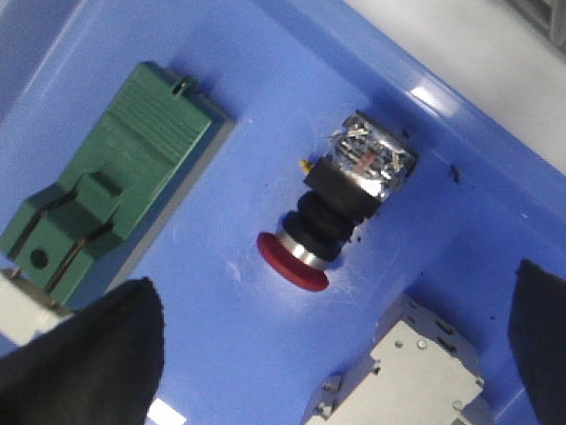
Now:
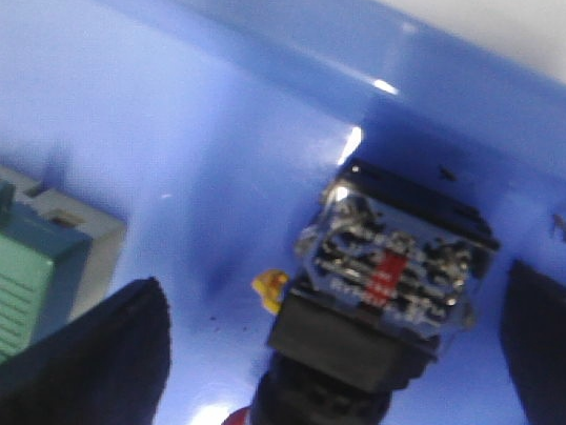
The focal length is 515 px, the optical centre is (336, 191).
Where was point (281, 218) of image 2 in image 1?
[317, 138]
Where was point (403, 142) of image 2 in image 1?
[388, 112]
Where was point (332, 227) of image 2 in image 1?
[347, 132]
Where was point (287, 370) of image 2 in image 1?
[308, 200]
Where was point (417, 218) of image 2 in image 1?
[386, 136]
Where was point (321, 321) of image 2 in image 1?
[332, 175]
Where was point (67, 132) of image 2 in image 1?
[219, 68]
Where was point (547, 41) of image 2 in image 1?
[466, 82]
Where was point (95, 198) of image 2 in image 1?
[222, 106]
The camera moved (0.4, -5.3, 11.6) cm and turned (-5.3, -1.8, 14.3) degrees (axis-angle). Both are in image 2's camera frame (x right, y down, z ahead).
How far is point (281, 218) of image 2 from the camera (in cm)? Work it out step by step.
Same point in image 1: (317, 138)
Lens distortion: small
Without the rotation = (317, 138) rotated by (5.3, 1.8, -14.3) degrees = (314, 94)
Parallax in y = 94 - 218 = -124 px
Pixels from centre = 94 - 191 = -97 px
Depth = (focal length · move down - pixels from centre · move ahead) / parallax = (515 · (-5.3) - (-97) · 11.6) / (-124) = (-2729.5 - (-1125.2)) / (-124) = -1604.3 / (-124) = 12.9 cm
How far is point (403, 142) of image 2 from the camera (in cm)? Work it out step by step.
Same point in image 1: (388, 112)
Lens distortion: small
Without the rotation = (388, 112) rotated by (5.3, 1.8, -14.3) degrees = (378, 50)
Parallax in y = 50 - 142 = -92 px
Pixels from centre = 50 - 191 = -141 px
Depth = (focal length · move down - pixels from centre · move ahead) / parallax = (515 · (-5.3) - (-141) · 11.6) / (-92) = (-2729.5 - (-1635.6)) / (-92) = -1093.9 / (-92) = 11.9 cm
